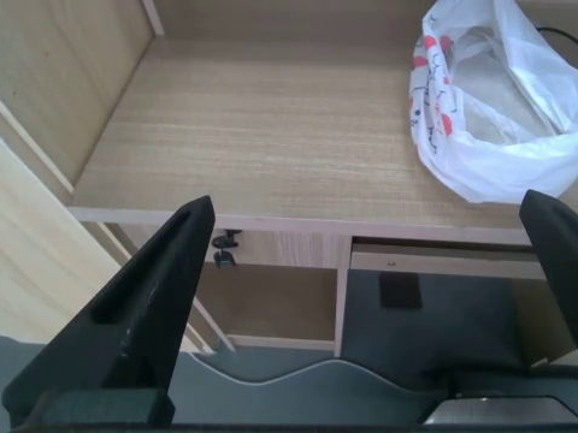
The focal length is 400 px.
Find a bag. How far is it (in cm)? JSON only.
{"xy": [500, 102], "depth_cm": 50.7}
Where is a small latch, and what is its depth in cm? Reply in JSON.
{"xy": [224, 245], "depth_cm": 45.7}
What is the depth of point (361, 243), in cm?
49.3
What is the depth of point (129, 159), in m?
0.449
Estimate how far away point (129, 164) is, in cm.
44.6
